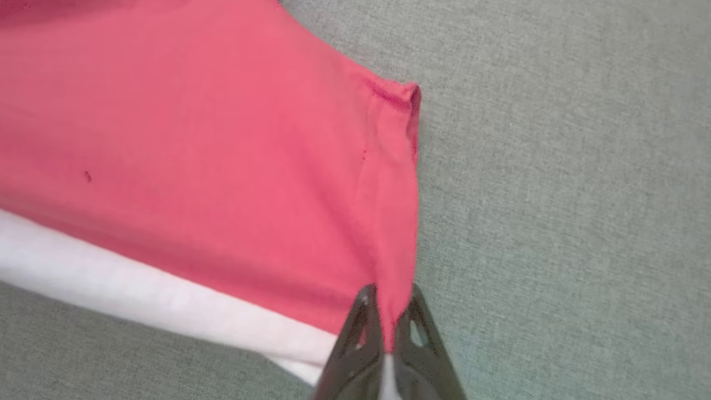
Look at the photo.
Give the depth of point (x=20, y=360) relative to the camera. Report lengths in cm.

The distance from the camera to point (x=20, y=360) is 17.5 centimeters.

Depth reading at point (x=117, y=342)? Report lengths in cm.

The camera sees point (x=117, y=342) at a depth of 17.5 centimeters.

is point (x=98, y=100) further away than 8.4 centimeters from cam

Yes

